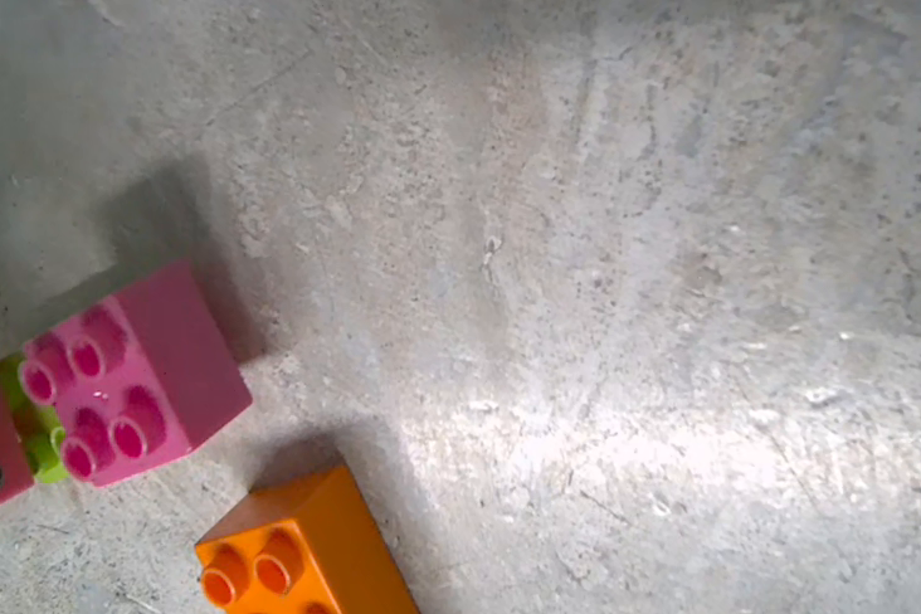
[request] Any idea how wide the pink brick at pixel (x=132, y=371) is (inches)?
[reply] 1.4 inches
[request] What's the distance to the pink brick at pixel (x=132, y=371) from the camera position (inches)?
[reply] 6.4 inches
